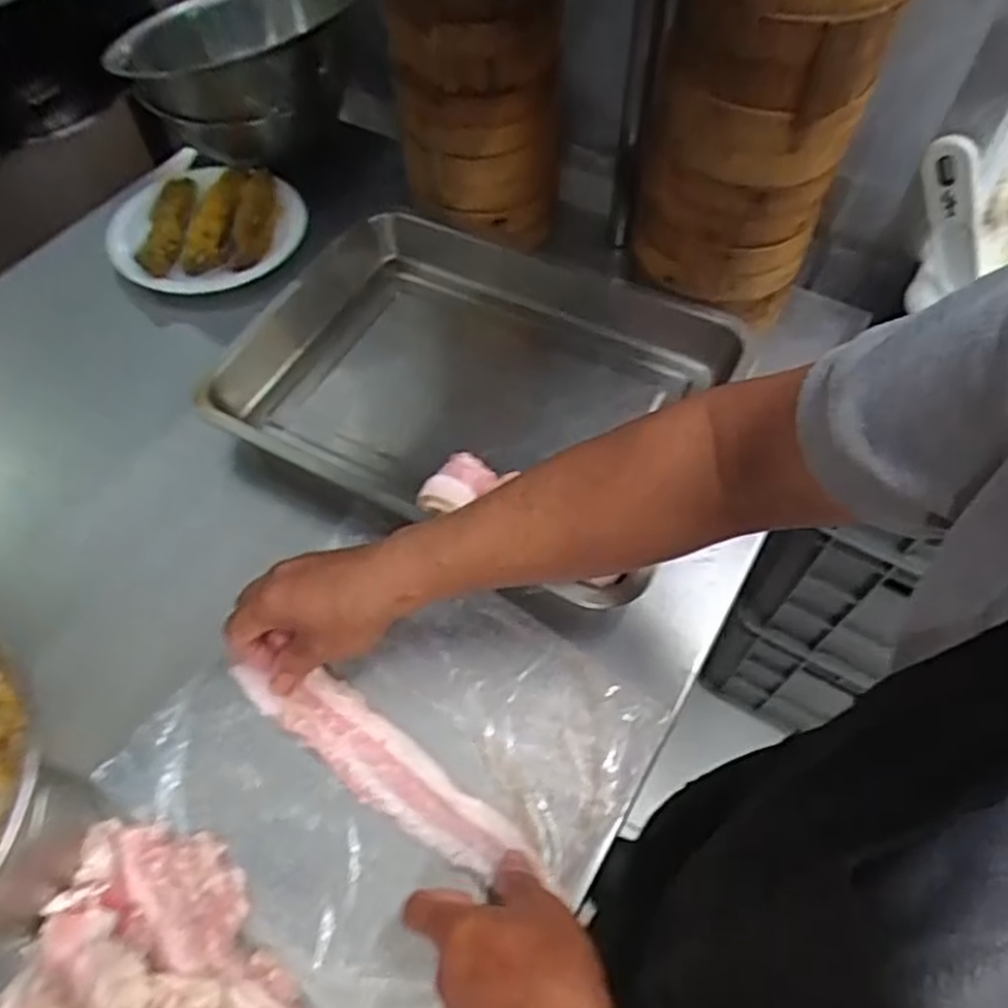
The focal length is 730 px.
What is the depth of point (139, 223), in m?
0.679
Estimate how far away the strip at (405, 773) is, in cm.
47.2
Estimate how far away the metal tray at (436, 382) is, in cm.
60.7
